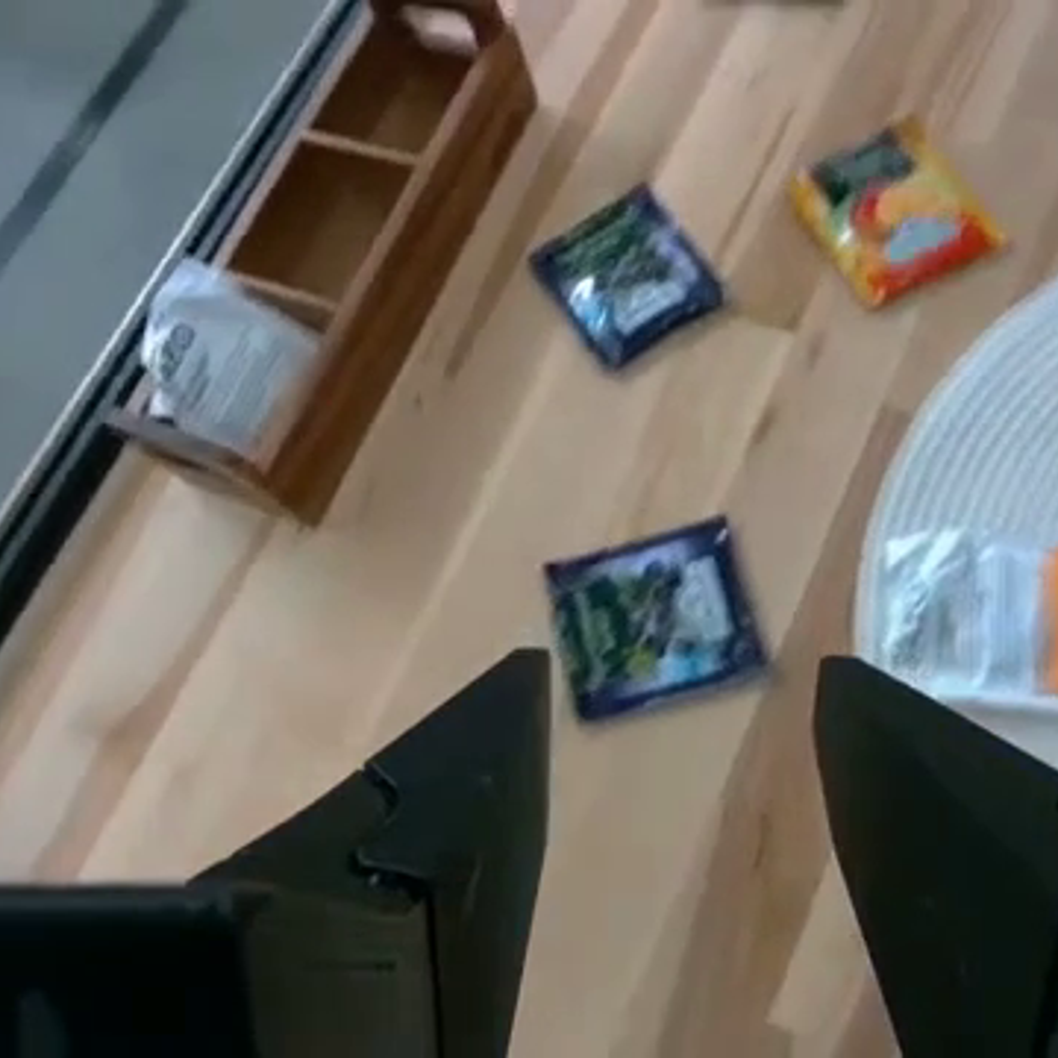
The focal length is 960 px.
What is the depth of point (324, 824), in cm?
6.5
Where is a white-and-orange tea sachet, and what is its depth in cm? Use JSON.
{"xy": [1003, 606], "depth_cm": 34.3}
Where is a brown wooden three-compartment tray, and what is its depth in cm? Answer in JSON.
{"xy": [362, 210], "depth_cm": 45.4}
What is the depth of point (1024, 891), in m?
0.063
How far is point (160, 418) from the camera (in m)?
0.374
